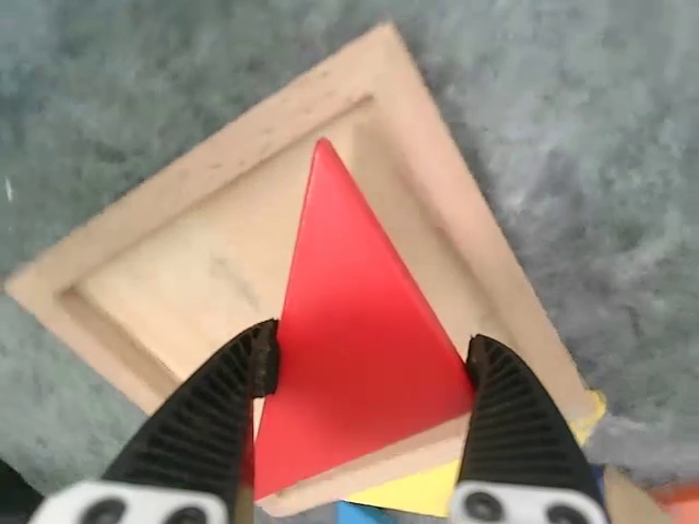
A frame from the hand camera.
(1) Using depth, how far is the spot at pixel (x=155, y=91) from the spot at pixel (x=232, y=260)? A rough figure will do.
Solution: approx 2in
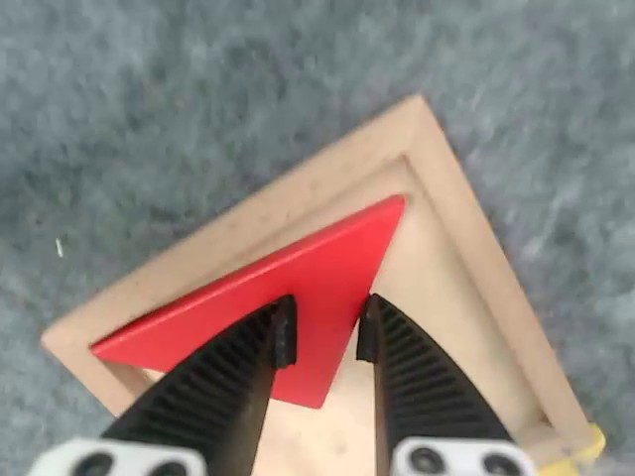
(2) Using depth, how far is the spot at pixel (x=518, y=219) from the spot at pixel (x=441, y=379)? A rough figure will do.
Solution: approx 2in
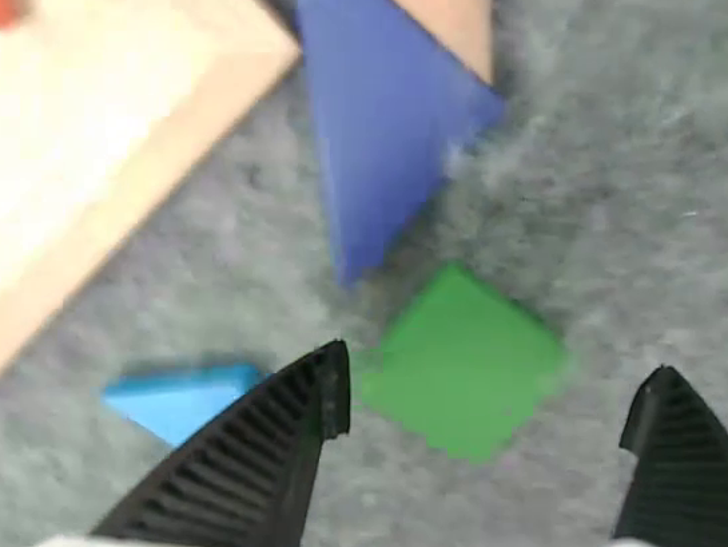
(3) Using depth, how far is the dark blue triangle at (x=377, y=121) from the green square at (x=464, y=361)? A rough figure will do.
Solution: approx 2in
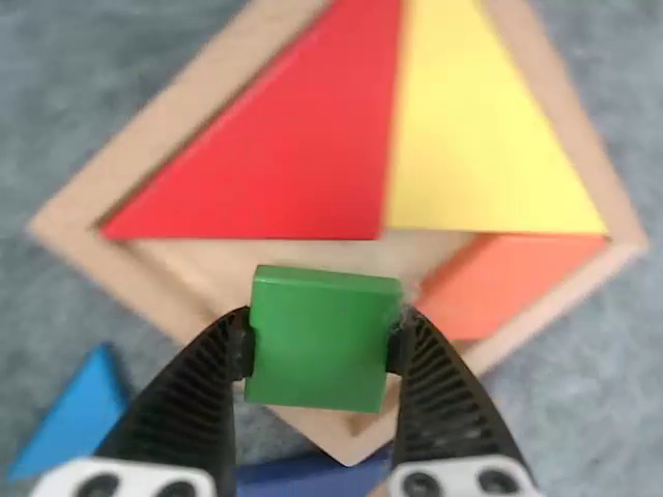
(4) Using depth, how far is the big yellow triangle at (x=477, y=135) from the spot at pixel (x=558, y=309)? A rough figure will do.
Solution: approx 3in
